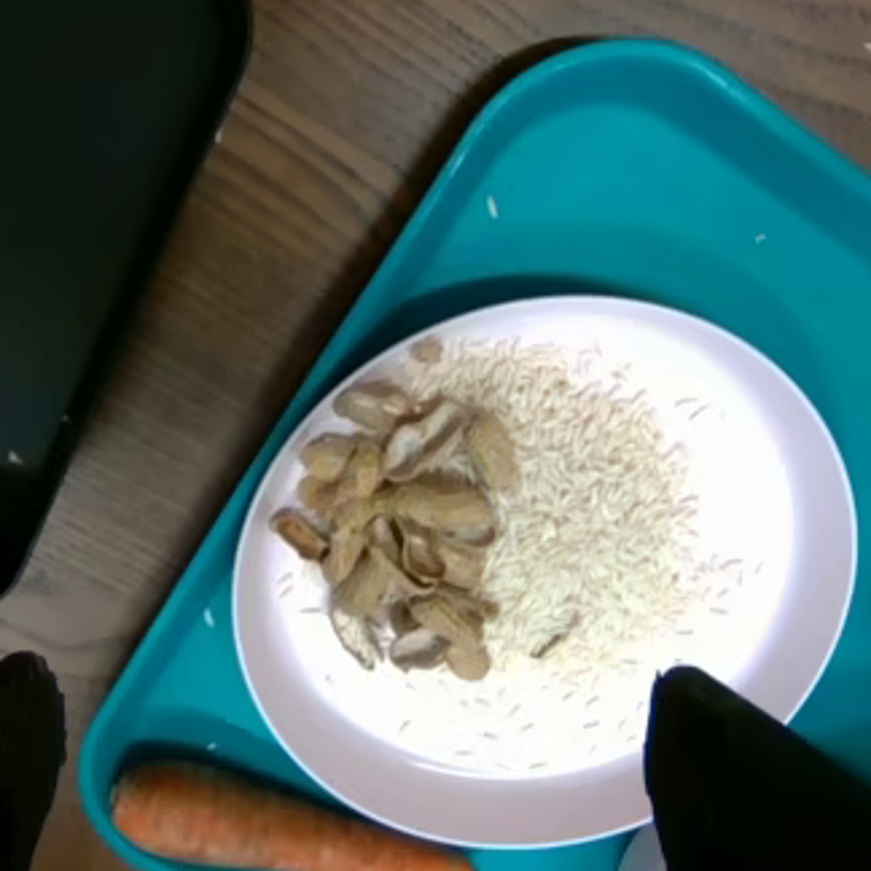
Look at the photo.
How far are you from the tray located at (638, 186)? Measure from the fingertips.
Answer:
0.189 meters.
How far are you from the white plate located at (471, 797)? Measure from the fingertips.
Answer:
0.225 meters.
